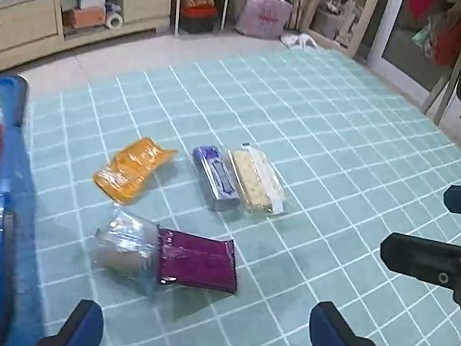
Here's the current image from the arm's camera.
If the robot grabbed at the view's centre and missed the blue plastic basket @ 7,157, on which side of the blue plastic basket @ 7,157 did that attempt land, right or left? Right
If this camera image were flipped horizontally once, which side of the blue-purple bar would the orange pack @ 133,170 be on: right or left? Right
Suppose the image is mirrored so that its top and bottom trade places. Is the blue plastic basket @ 7,157 then on the left or right side? Left
Reading this image like a line of English text, which would you reach first, the orange pack @ 133,170 or the blue-purple bar? The orange pack
